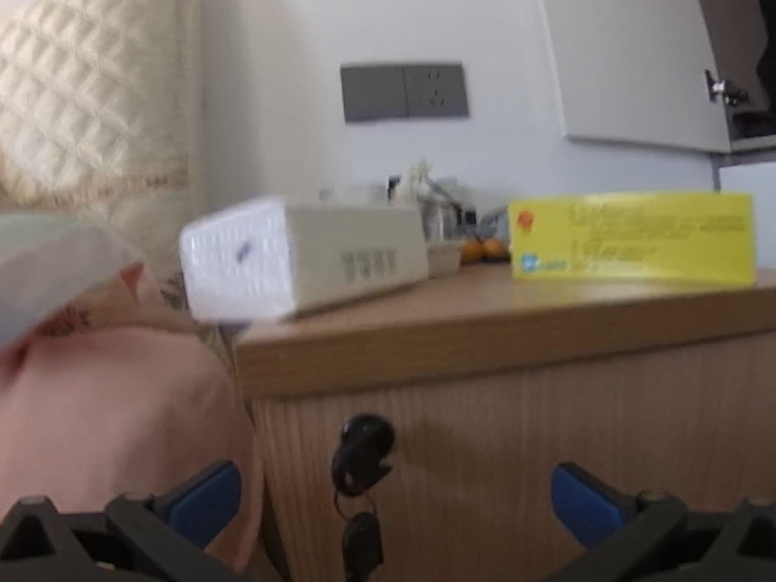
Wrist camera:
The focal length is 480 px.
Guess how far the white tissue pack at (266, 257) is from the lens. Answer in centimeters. about 22.1cm
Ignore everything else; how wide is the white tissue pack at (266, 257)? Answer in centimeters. about 5.0cm
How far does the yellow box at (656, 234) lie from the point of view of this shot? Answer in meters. about 0.248m
